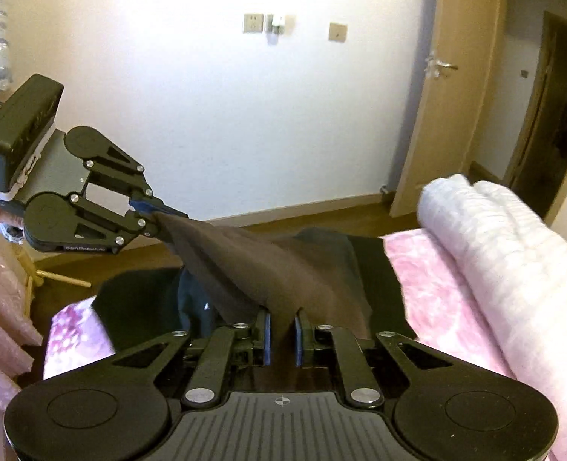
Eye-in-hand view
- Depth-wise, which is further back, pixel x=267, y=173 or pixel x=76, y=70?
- pixel x=267, y=173
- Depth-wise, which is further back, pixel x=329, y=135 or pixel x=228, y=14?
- pixel x=329, y=135
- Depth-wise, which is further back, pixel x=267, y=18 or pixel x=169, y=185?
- pixel x=169, y=185
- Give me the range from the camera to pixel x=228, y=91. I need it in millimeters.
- 1099 mm
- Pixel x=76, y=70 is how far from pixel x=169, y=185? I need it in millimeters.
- 714 mm
